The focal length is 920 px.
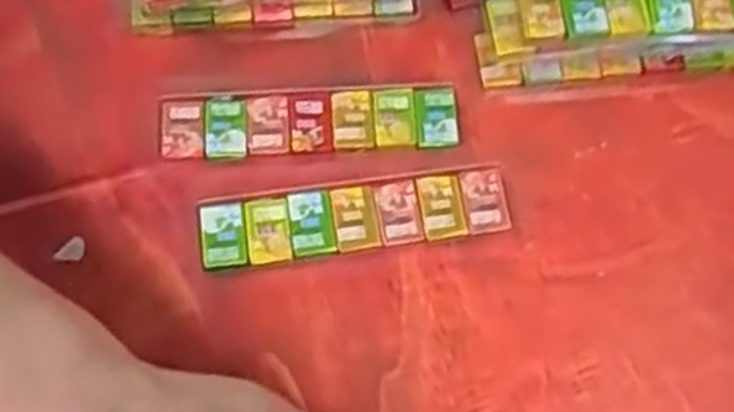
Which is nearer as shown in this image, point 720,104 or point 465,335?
point 465,335

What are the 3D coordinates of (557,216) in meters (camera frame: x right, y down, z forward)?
(0.077, 0.004, 0.369)

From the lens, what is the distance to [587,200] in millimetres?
374

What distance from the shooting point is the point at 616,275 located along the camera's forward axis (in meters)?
0.36

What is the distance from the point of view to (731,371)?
349mm

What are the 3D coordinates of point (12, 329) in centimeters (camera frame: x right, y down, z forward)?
(-10.1, 3.5, 26.0)

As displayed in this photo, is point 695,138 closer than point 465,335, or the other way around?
point 465,335

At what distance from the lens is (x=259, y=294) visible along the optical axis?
34.8 centimetres

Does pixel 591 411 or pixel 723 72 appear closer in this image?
pixel 591 411

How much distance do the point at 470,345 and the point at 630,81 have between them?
0.439 feet

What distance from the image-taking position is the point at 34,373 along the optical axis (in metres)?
0.25

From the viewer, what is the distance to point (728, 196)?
375 mm

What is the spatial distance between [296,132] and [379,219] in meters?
0.05

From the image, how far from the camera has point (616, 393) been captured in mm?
344

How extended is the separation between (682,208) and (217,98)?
0.635 ft

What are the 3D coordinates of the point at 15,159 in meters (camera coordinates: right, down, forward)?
(-0.142, -0.019, 0.369)

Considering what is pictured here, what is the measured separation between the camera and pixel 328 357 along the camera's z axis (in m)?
0.34

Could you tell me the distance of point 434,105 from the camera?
1.231ft

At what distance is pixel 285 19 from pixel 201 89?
4.9 cm

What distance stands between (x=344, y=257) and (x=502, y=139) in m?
0.08

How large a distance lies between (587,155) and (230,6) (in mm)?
161
